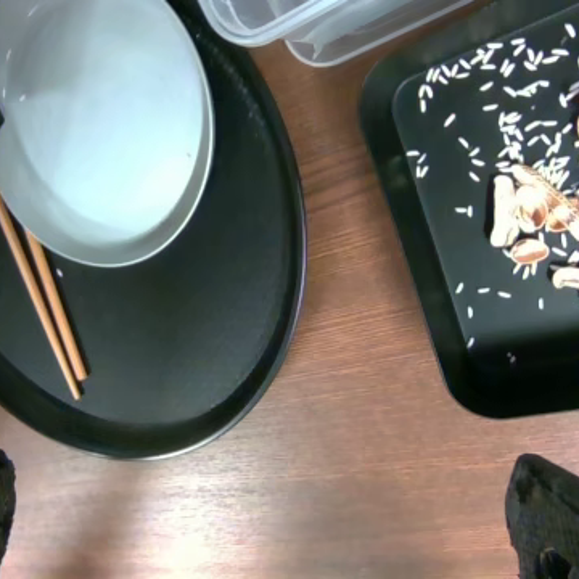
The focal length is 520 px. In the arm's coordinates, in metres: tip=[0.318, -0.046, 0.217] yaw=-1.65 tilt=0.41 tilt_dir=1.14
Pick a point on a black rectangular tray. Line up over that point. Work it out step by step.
Black rectangular tray: at (557, 359)
Spot straight below the gripper: (404, 256)
Error right in the picture ≈ 0.082 m
Error up in the picture ≈ -0.054 m
Picture right, in the arm's axes = (cos(yaw), sin(yaw)) = (cos(-1.65), sin(-1.65)) = (-0.079, -0.997)
Picture up, in the arm's axes = (-sin(yaw), cos(yaw)) = (0.997, -0.079)
Move = error right × picture right + error up × picture up = 0.082 × (-0.079, -0.997) + (-0.054) × (0.997, -0.079) = (-0.060, -0.077) m
Goal = tip + move = (0.318, -0.046) + (-0.060, -0.077) = (0.258, -0.123) m
Length of the move = √((-0.060)² + (-0.077)²) = 0.098 m
Lined up before moving (within 0.02 m)? 0.098 ≥ 0.02, so no
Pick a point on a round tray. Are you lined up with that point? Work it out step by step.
Round tray: at (185, 319)
Spot straight below the gripper: (404, 256)
Error right in the picture ≈ -0.148 m
Error up in the picture ≈ -0.065 m
Picture right, in the arm's axes = (cos(yaw), sin(yaw)) = (cos(-1.65), sin(-1.65)) = (-0.079, -0.997)
Picture up, in the arm's axes = (-sin(yaw), cos(yaw)) = (0.997, -0.079)
Move = error right × picture right + error up × picture up = -0.148 × (-0.079, -0.997) + (-0.065) × (0.997, -0.079) = (-0.053, 0.153) m
Goal = tip + move = (0.318, -0.046) + (-0.053, 0.153) = (0.265, 0.107) m
Length of the move = √((-0.053)² + 0.153²) = 0.162 m
Lined up (within 0.02 m)? 0.162 ≥ 0.02, so no
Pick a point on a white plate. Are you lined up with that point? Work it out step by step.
White plate: at (89, 63)
Spot straight below the gripper: (404, 256)
Error right in the picture ≈ -0.212 m
Error up in the picture ≈ 0.104 m
Picture right, in the arm's axes = (cos(yaw), sin(yaw)) = (cos(-1.65), sin(-1.65)) = (-0.079, -0.997)
Picture up, in the arm's axes = (-sin(yaw), cos(yaw)) = (0.997, -0.079)
Move = error right × picture right + error up × picture up = -0.212 × (-0.079, -0.997) + 0.104 × (0.997, -0.079) = (0.120, 0.203) m
Goal = tip + move = (0.318, -0.046) + (0.120, 0.203) = (0.438, 0.157) m
Length of the move = √(0.120² + 0.203²) = 0.236 m
Lined up (within 0.02 m)? 0.236 ≥ 0.02, so no
